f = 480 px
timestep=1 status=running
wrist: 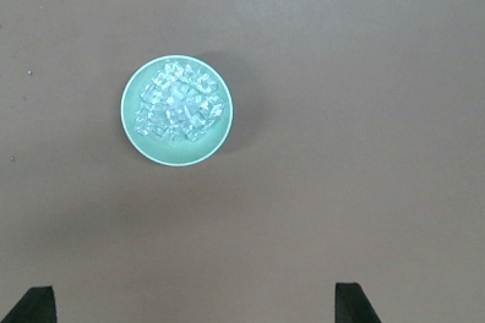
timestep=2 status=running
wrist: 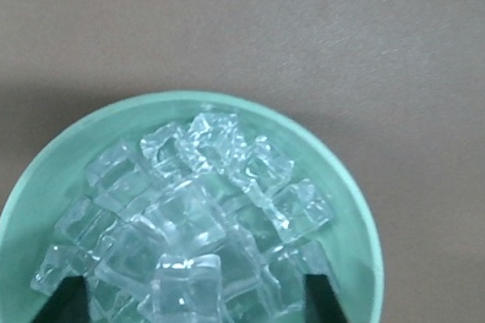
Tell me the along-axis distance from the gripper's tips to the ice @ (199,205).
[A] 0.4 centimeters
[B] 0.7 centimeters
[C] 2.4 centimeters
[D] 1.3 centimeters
[C] 2.4 centimeters
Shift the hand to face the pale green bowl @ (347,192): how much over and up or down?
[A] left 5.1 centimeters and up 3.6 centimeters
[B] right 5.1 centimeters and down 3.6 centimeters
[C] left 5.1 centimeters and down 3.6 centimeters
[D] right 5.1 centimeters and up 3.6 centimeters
[D] right 5.1 centimeters and up 3.6 centimeters
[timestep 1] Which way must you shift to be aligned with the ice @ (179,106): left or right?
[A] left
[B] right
[A] left
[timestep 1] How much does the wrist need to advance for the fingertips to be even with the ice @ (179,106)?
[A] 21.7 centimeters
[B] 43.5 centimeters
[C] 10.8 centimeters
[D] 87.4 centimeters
[B] 43.5 centimeters
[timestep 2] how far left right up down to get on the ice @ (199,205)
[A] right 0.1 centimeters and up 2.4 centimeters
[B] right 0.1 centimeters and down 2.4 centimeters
[A] right 0.1 centimeters and up 2.4 centimeters
